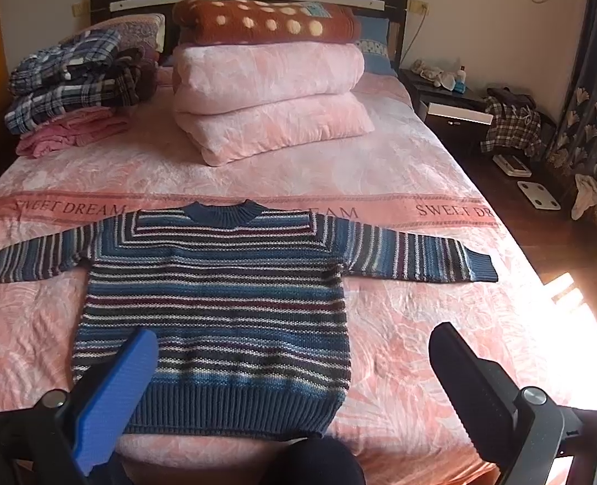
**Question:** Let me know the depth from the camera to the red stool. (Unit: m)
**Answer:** I don't see a red stool.

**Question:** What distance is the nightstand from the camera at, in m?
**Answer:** Roughly 1.63 m.

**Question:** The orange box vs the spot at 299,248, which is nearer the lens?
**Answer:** This image doesn't seem to have an orange box in it.

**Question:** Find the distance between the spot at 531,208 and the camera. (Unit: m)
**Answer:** Roughly 1.69 m.

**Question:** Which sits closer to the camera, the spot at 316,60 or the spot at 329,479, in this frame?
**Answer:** The spot at 329,479.

